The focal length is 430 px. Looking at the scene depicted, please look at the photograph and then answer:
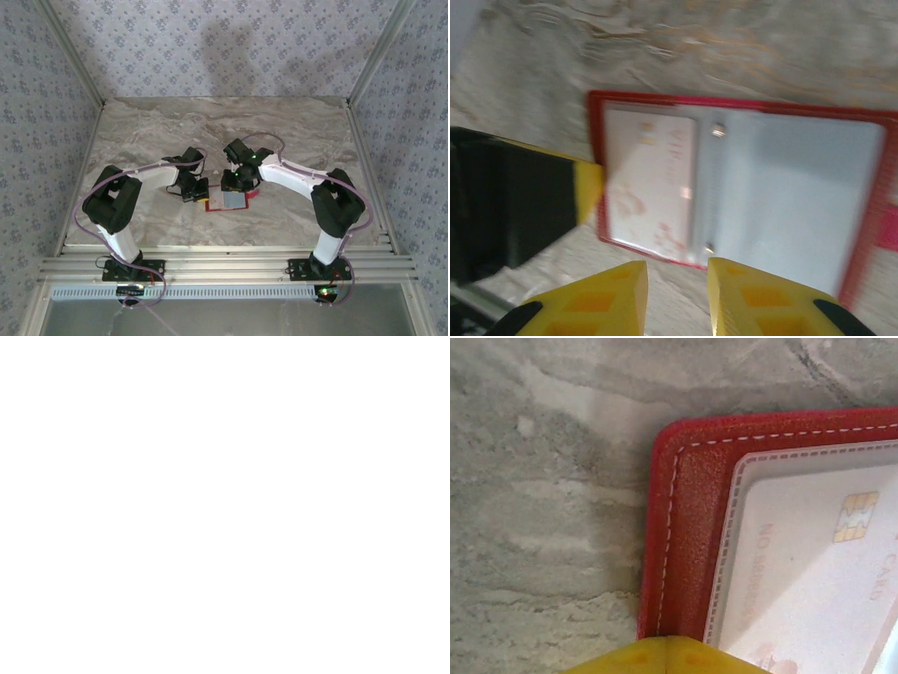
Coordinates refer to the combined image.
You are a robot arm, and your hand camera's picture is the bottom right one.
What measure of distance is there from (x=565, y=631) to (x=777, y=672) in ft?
0.183

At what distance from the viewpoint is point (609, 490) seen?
71mm

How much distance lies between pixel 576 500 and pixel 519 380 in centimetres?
2.1

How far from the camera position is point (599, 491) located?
0.070 metres

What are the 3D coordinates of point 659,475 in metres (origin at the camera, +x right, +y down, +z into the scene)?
(-0.002, -0.005, 0.071)

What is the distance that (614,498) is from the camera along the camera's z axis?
0.236ft

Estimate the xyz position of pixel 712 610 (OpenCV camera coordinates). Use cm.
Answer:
(0.8, 2.2, 8.8)

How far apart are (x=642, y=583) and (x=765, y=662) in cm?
4.1

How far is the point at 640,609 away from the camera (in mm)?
84

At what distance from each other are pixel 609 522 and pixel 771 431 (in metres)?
0.032

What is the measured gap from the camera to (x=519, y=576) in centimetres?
7.1

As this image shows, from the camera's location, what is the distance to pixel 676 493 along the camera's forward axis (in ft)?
0.238

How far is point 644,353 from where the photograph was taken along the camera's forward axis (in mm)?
62

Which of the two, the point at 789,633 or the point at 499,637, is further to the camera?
the point at 789,633

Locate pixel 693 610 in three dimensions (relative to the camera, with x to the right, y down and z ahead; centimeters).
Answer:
(0.4, 2.1, 8.7)

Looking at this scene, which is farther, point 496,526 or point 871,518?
point 871,518

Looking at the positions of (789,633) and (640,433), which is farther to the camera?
(789,633)

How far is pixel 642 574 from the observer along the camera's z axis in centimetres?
8.1

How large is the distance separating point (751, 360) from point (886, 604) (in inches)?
3.11

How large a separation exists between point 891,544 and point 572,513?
0.075 m

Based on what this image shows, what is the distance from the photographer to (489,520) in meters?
0.064
